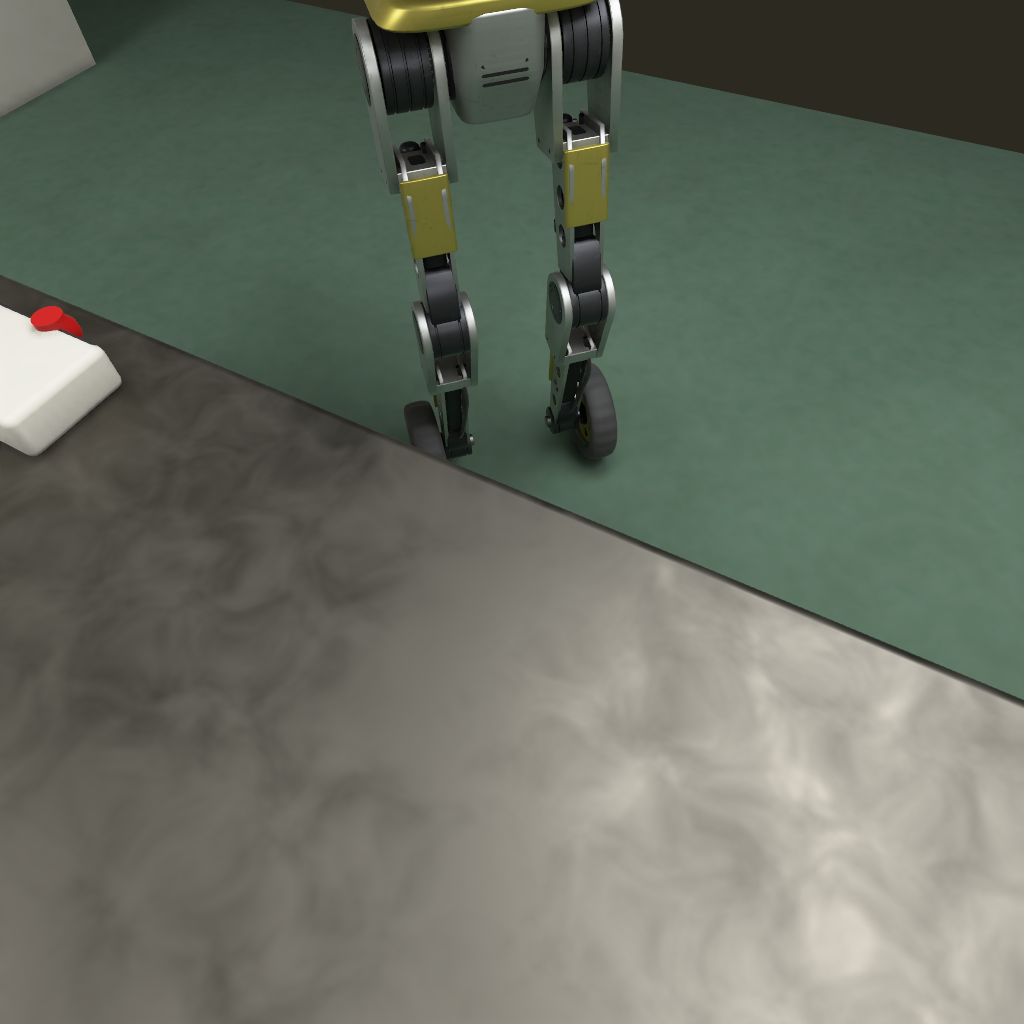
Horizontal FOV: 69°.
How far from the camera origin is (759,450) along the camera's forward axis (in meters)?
1.679

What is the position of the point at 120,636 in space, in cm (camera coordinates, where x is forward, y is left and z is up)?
(50.7, 26.6, -8.5)

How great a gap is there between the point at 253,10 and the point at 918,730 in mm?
3828

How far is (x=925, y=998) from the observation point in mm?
372

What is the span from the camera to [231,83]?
9.235 ft

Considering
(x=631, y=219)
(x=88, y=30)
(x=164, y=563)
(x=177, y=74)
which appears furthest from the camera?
(x=88, y=30)

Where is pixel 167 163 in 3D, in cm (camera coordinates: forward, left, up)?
(249.4, 115.3, 116.6)

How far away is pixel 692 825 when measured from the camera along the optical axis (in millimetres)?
423

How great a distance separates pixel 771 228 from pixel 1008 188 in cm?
75.5

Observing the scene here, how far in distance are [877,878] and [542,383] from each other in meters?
1.518

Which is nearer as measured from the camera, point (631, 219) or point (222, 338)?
point (222, 338)

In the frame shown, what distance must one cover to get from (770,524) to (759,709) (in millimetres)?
1170

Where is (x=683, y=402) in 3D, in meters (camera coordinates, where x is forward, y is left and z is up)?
(1.773, -0.408, 0.261)

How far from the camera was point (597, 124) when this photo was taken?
3.466 ft

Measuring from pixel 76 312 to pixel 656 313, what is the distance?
152.0cm

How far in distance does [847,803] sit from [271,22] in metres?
3.694

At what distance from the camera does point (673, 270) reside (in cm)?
206.5

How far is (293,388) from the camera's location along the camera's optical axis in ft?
6.064

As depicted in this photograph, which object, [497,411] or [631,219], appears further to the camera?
[631,219]

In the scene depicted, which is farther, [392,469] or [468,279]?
[468,279]

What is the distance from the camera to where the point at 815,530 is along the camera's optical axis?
1.548 metres

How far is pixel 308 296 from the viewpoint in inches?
80.96

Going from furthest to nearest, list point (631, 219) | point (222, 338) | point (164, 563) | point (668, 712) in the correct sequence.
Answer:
1. point (631, 219)
2. point (222, 338)
3. point (164, 563)
4. point (668, 712)
